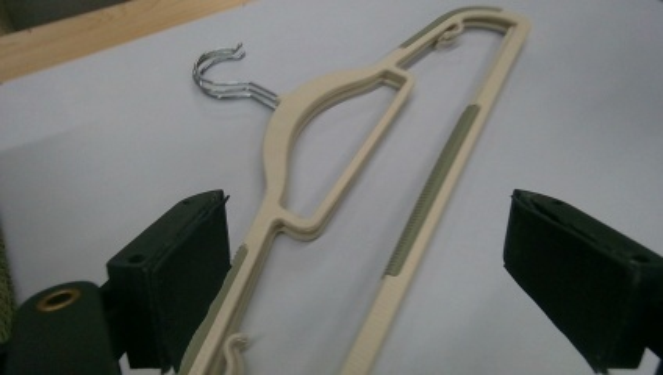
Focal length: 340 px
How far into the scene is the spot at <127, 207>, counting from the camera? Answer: ~20.3 centimeters.
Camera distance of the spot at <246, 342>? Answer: ~16.8 centimeters.
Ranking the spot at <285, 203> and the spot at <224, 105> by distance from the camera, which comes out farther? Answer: The spot at <224, 105>.
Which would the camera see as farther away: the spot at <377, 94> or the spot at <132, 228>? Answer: The spot at <377, 94>.
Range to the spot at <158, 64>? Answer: ~27.0 centimeters.
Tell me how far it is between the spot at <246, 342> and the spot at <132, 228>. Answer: ~9.5 centimeters.
